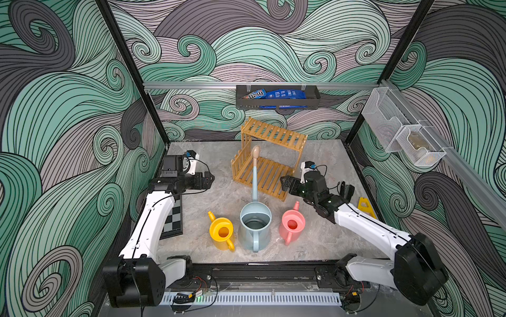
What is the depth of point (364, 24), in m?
0.776
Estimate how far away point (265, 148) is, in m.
1.205
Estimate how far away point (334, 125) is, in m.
1.197
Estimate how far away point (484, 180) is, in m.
0.549
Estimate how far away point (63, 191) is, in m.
0.579
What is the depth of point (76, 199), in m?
0.623
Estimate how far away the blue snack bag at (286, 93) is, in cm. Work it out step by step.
Real span ≈ 19.7 cm
Edge pixels: (266, 93), (305, 93)
Span in pixels = 305 - 266 = 39 px
Focal length ≈ 190 px
Depth = focal length * real span / span in pixels = 190 * 19.7 / 39 = 96.0 cm
